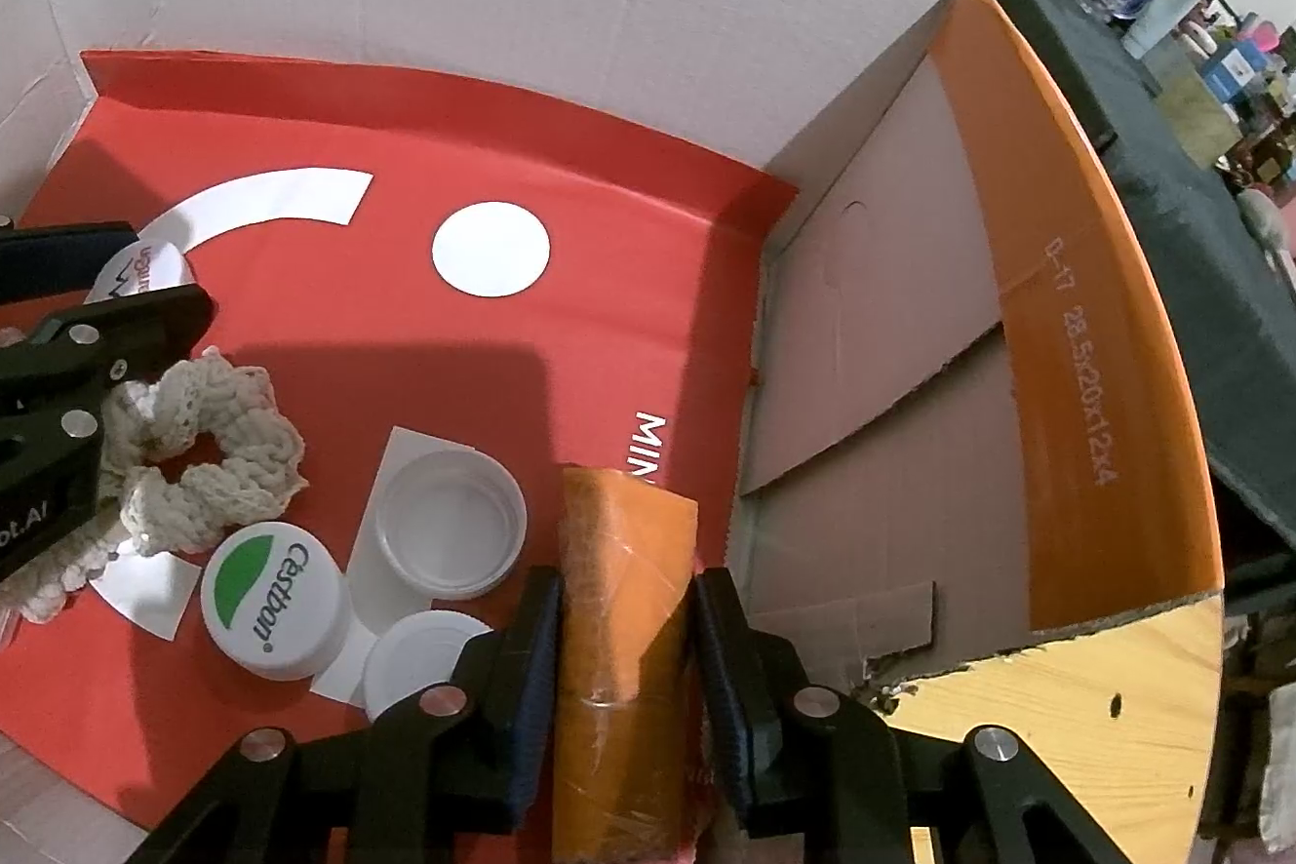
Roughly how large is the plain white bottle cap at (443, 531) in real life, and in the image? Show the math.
Actual size ≈ 3.0 cm
Edge pixels: (399, 576), (505, 469)
Apparent size = √((505 - 399)² + (576 - 469)²) = 151 px
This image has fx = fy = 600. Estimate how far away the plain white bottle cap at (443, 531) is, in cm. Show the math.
Distance from the camera = focal length · actual size / apparent size = 600 · 3.0 / 151 = 11.9 cm
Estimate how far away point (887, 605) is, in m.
0.086
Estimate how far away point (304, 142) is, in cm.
14.6
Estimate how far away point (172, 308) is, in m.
0.107
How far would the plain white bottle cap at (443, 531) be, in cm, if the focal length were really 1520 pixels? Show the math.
Distance from the camera = focal length · actual size / apparent size = 1520 · 3.0 / 151 = 30.2 cm
